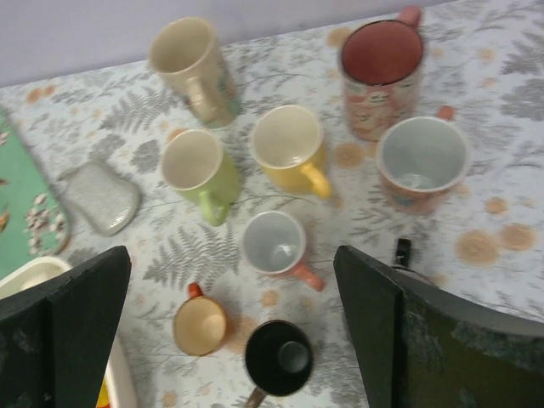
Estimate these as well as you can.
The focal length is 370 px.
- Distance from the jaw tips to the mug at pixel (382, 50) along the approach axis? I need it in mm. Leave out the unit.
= 333
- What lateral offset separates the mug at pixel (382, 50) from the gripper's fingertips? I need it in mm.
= right: 173
